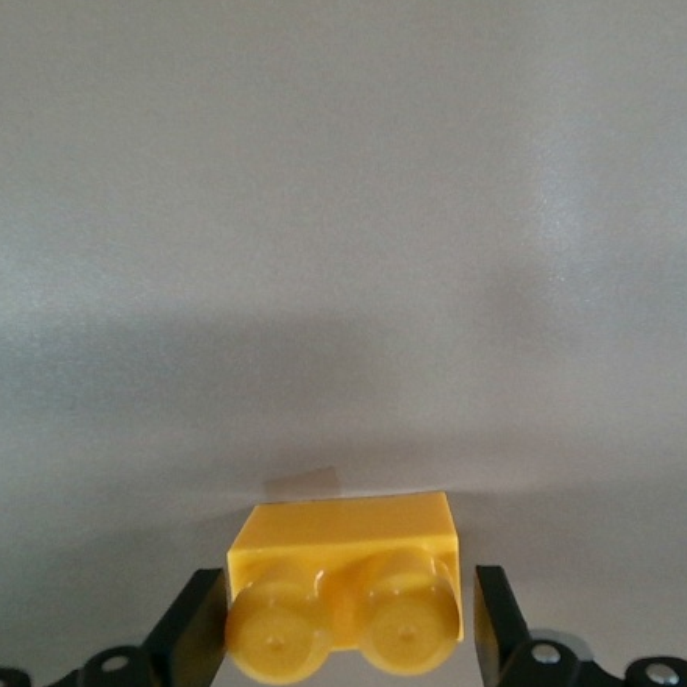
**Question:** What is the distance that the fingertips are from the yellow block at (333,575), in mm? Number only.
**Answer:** 9

